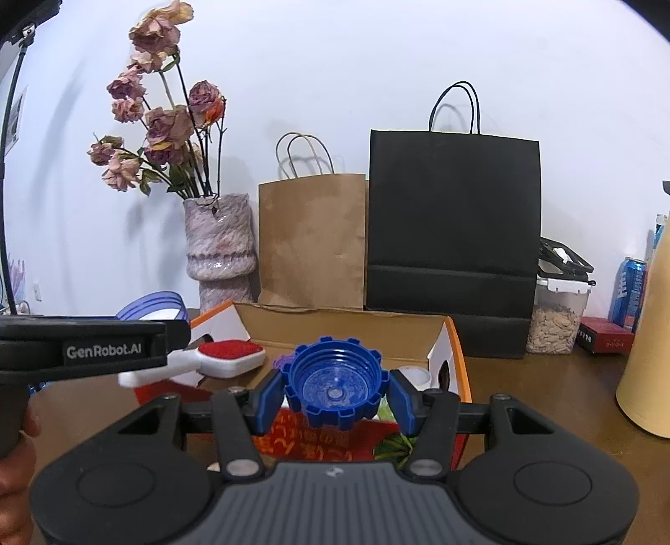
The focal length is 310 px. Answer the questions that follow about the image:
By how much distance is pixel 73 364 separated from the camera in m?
0.092

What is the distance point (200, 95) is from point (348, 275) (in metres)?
0.368

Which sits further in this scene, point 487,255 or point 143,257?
point 143,257

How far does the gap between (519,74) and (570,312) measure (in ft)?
1.420

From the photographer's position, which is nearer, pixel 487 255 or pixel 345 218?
pixel 487 255

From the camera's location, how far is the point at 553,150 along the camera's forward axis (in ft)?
1.342

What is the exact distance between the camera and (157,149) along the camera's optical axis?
14.63 inches

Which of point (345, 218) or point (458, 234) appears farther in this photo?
point (345, 218)

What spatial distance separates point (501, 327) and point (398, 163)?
28.0cm

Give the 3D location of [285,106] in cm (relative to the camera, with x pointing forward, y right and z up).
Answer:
(50.9, -9.9, 37.8)

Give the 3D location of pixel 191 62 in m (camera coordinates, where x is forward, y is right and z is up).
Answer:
(0.512, -0.344, 0.568)

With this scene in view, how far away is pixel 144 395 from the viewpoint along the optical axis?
10.63 inches

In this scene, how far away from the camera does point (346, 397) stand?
0.138 m

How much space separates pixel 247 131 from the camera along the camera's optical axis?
21.29 inches

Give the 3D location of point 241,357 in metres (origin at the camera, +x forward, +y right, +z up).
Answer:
(0.342, -0.108, -0.063)

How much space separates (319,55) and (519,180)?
0.432 meters

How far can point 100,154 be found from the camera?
0.455 m

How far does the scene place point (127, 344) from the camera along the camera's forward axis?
0.364 feet

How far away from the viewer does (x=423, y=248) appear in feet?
1.386

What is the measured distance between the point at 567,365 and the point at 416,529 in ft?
1.590

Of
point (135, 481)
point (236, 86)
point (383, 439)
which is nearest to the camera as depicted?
point (135, 481)

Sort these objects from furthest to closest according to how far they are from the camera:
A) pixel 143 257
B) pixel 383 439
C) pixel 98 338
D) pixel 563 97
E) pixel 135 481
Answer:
pixel 143 257 → pixel 563 97 → pixel 383 439 → pixel 98 338 → pixel 135 481

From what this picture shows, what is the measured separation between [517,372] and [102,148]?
0.857 metres
